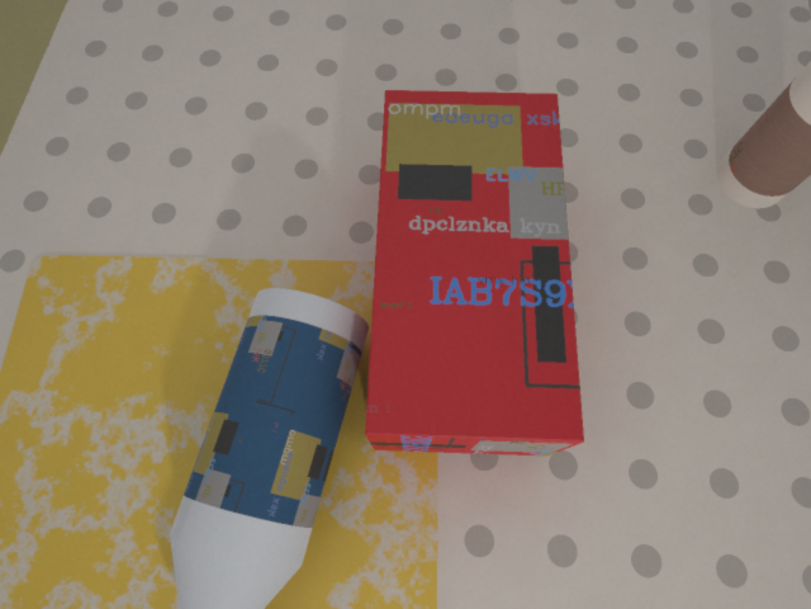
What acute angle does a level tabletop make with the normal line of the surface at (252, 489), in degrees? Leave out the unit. 78
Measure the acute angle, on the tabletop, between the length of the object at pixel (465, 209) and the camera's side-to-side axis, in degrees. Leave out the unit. 88
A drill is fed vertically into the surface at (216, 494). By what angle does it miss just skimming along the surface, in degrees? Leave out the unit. 74
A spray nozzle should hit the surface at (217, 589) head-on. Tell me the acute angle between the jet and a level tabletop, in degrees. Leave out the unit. 61
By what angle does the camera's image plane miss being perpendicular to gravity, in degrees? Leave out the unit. 20
